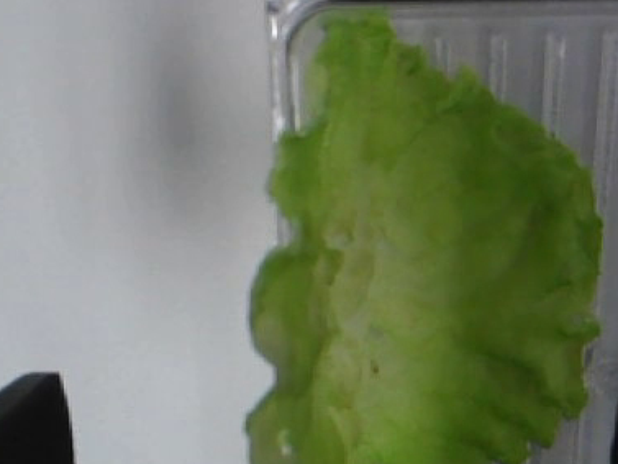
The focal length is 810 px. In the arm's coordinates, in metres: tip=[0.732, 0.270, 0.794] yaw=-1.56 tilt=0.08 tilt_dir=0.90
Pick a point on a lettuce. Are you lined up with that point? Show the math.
Lettuce: pixel (422, 322)
Going straight down, the gripper lands at: (349, 315)
Error right in the picture ≈ 0.015 m
Error up in the picture ≈ -0.006 m
Picture right, in the arm's axes = (cos(yaw), sin(yaw)) = (cos(-1.56), sin(-1.56)) = (0.011, -1.000)
Picture up, in the arm's axes = (-sin(yaw), cos(yaw)) = (1.000, 0.011)
Move = error right * picture right + error up * picture up = 0.015 * (0.011, -1.000) + (-0.006) * (1.000, 0.011) = (-0.006, -0.015) m
New position = tip + move = (0.732, 0.270) + (-0.006, -0.015) = (0.726, 0.255) m
Length of the move = sqrt((-0.006)^2 + (-0.015)^2) = 0.016 m
Lined up (within 0.02 m)? 0.016 < 0.02, so yes
